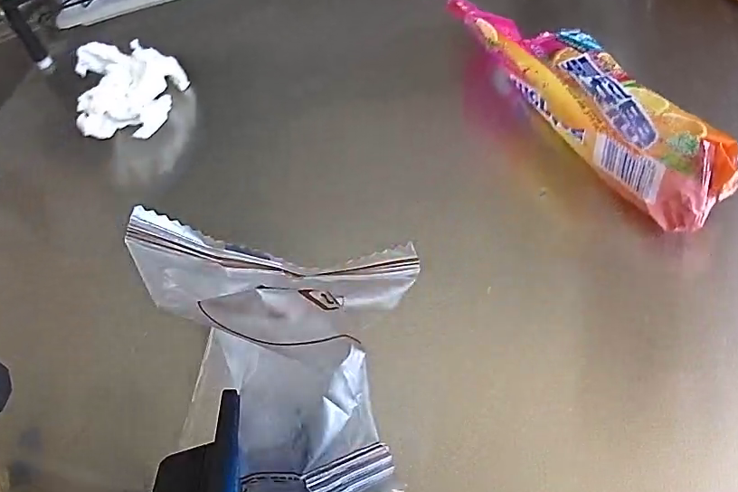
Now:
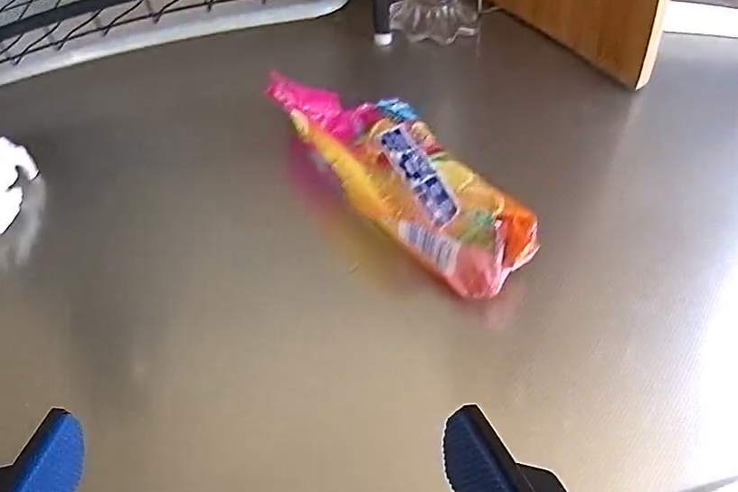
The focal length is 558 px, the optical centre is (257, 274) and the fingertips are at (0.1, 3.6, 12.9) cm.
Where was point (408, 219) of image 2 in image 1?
[608, 135]
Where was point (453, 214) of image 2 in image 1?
[652, 139]
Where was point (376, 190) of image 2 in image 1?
[575, 100]
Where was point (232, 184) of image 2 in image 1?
[408, 100]
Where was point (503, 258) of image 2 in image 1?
[709, 185]
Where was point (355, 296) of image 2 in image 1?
[545, 221]
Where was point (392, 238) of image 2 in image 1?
[585, 161]
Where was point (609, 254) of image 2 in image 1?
out of view
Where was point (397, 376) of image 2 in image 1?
[589, 319]
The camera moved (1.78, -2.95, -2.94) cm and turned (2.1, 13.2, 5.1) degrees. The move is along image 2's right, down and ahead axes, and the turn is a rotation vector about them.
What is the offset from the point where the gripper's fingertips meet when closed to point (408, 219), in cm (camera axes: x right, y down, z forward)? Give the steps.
In image 1: (608, 135)
Lens distortion: too large to triangulate
Estimated depth ≈ 23.0 cm
Right of the camera ≈ 6.4 cm
Down from the camera ≈ -2.3 cm
Offset = (right, down, depth) - fingertips = (6.4, -2.3, 23.0) - (0.1, 3.6, 12.9) = (6.3, -5.9, 10.1) cm
Is that point where the fingertips would close? no
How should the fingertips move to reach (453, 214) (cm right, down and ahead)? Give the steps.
In image 1: (652, 139)
Lens distortion: too large to triangulate
Estimated depth ≈ 22.9 cm
Right of the camera ≈ 8.4 cm
Down from the camera ≈ -2.6 cm
Offset = (right, down, depth) - fingertips = (8.4, -2.6, 22.9) - (0.1, 3.6, 12.9) = (8.3, -6.2, 10.0) cm
Is that point where the fingertips would close? no
